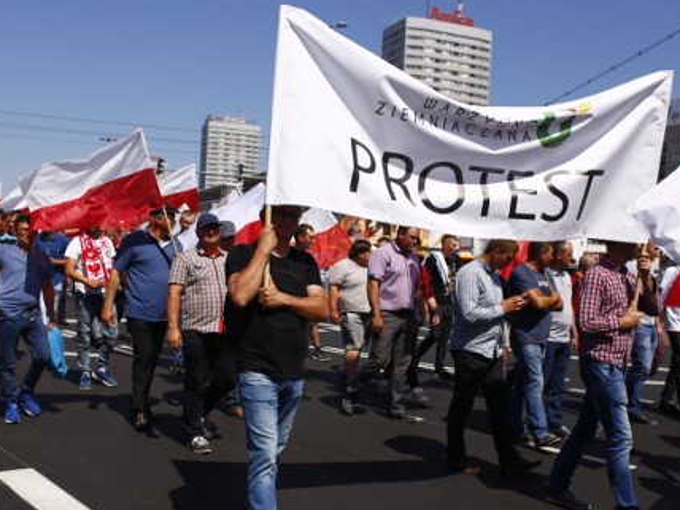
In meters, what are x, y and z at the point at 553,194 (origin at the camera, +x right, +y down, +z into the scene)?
(1.26, -0.36, 5.04)

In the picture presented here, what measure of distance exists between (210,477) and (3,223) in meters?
5.94

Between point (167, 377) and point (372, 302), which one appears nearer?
point (372, 302)

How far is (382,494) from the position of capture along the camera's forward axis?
5.63 meters

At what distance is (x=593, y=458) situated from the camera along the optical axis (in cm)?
705

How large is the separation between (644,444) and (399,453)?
8.03 ft

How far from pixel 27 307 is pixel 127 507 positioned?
294 cm

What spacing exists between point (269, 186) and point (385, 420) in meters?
4.34

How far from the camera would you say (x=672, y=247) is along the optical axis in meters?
4.54

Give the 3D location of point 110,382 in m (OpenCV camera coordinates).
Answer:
(-2.57, 1.42, 9.22)

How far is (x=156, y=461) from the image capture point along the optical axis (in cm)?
614

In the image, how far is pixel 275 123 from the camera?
14.8ft

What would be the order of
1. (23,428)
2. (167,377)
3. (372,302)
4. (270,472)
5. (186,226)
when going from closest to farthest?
(270,472) < (23,428) < (372,302) < (167,377) < (186,226)

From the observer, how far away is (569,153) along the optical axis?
200 inches

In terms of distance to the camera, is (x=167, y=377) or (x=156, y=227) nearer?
(x=156, y=227)

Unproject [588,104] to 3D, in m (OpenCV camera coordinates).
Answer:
(1.47, -0.89, 5.08)

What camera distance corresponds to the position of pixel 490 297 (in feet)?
20.7

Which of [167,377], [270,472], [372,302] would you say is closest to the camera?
[270,472]

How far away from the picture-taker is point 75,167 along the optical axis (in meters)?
8.24

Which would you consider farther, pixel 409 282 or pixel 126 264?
pixel 409 282

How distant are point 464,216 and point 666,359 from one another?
11.2 metres

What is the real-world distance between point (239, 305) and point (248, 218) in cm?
750

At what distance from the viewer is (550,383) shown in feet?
25.4
